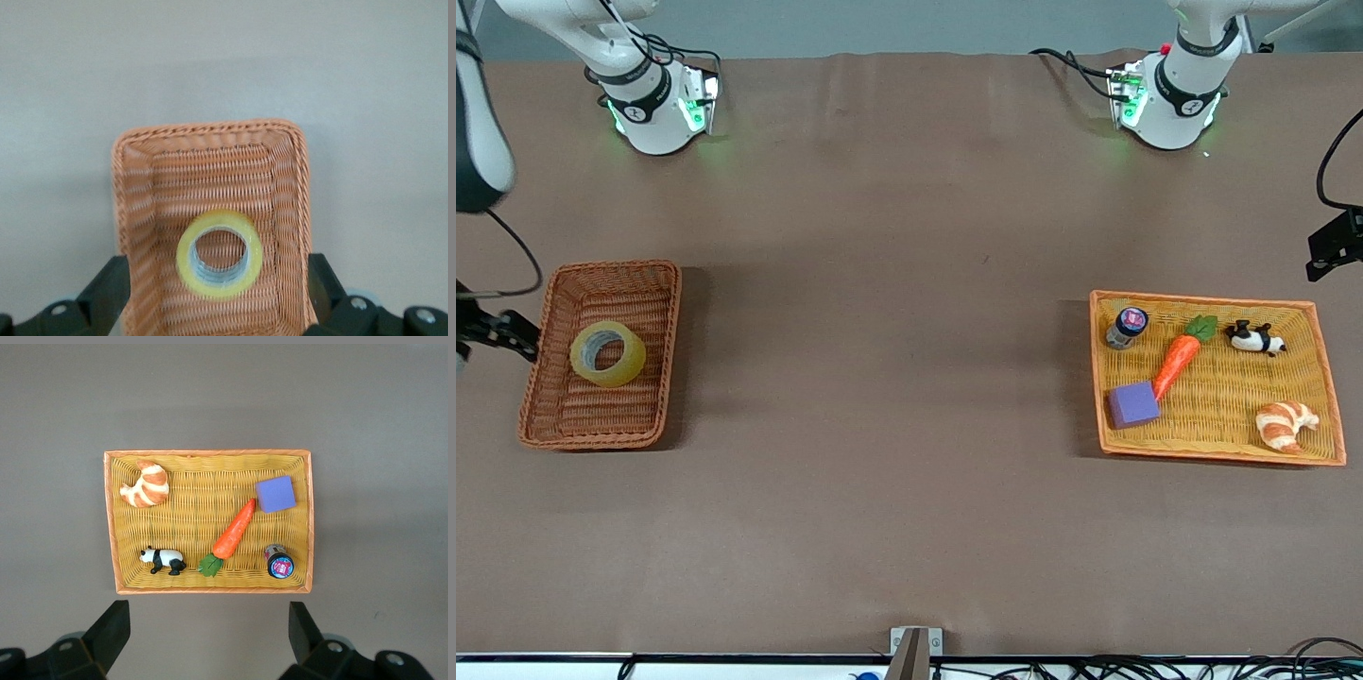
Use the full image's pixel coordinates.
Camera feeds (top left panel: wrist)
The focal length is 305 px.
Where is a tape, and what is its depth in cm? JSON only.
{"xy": [221, 289], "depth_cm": 40.2}
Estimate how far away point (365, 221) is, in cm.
44.6
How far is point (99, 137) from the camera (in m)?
0.43
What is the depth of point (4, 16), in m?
0.42
